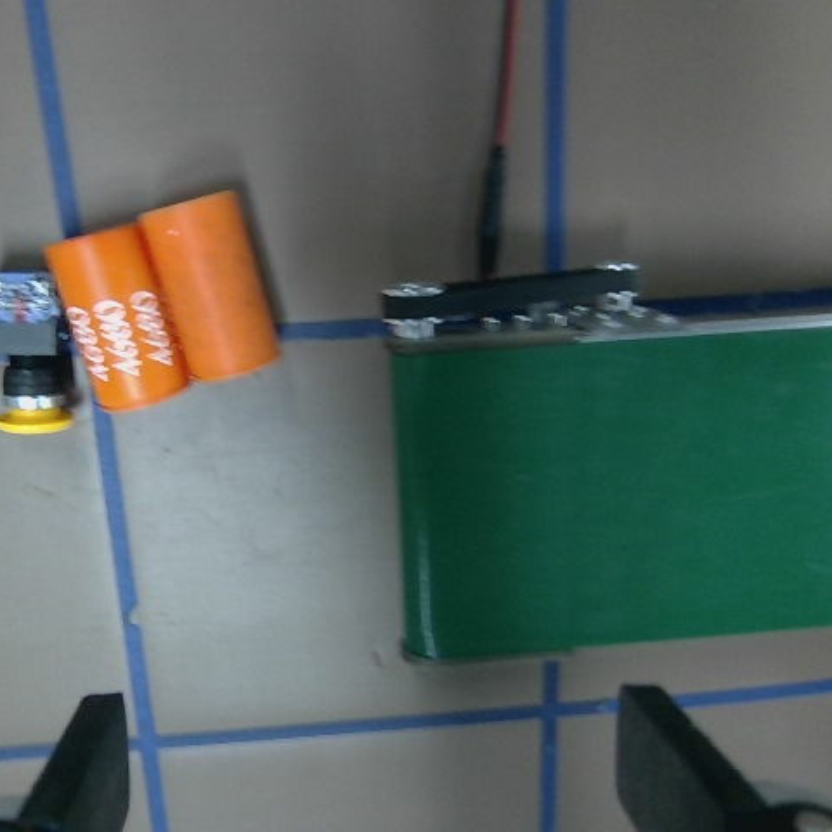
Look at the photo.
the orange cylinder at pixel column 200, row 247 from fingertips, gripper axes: left 2.4 inches, up 4.4 inches, forward 8.3 inches
